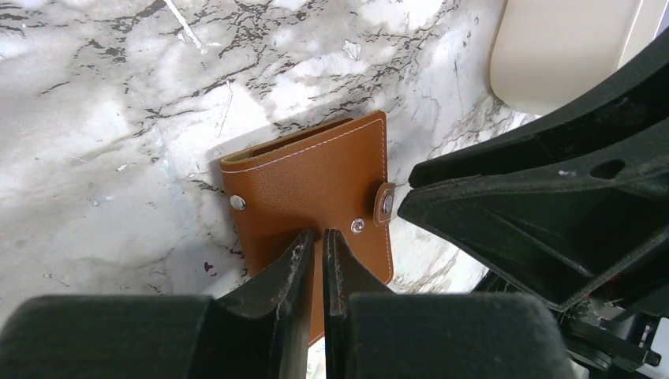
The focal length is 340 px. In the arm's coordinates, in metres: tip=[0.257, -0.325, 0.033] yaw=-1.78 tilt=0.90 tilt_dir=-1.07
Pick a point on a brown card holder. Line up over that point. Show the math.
Brown card holder: at (308, 179)
Spot straight below the gripper: (293, 223)
Error right in the image: about -0.002 m
Error up in the image: about 0.025 m
Image right, in the arm's axes = (cos(yaw), sin(yaw)) = (cos(-1.78), sin(-1.78)) = (-0.208, -0.978)
Image up, in the arm's axes = (-sin(yaw), cos(yaw)) = (0.978, -0.208)
Move = error right * image right + error up * image up = -0.002 * (-0.208, -0.978) + 0.025 * (0.978, -0.208) = (0.025, -0.003) m
Goal = tip + move = (0.257, -0.325) + (0.025, -0.003) = (0.282, -0.328) m
Length of the move = sqrt(0.025^2 + (-0.003)^2) = 0.025 m
Already lined up (within 0.02 m)? 0.025 >= 0.02, so no
